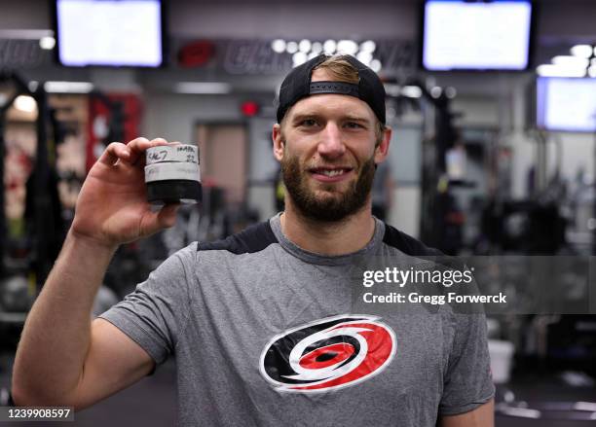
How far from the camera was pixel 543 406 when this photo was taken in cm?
419

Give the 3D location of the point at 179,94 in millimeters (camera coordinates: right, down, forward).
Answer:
(-1443, -1449, 7555)

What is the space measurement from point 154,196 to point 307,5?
4.43 meters

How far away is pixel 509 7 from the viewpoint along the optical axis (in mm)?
4316

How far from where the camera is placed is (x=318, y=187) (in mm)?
1308

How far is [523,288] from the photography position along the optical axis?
199 inches

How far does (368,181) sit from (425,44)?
3.36 m

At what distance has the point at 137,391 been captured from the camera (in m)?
4.33

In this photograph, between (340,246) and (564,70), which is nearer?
(340,246)

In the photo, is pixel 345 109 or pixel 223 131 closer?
pixel 345 109

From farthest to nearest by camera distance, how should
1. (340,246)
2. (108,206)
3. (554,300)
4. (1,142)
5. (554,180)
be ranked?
(554,180)
(1,142)
(554,300)
(340,246)
(108,206)

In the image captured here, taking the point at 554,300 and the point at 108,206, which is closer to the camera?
the point at 108,206

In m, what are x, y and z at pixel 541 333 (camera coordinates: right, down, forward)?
(2.04, 1.00, 5.17)

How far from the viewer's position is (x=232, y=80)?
695 cm

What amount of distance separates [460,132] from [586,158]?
411 cm

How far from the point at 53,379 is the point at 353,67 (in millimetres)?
877

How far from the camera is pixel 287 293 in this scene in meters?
1.31

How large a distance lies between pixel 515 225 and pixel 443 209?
201cm

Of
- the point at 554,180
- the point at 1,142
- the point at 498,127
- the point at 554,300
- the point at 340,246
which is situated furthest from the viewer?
the point at 498,127

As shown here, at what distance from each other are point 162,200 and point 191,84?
627 centimetres

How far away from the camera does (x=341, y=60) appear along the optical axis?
1372 mm

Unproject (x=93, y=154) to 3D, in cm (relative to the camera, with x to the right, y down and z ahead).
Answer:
(-252, -73, 765)

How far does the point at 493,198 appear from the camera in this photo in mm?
6059
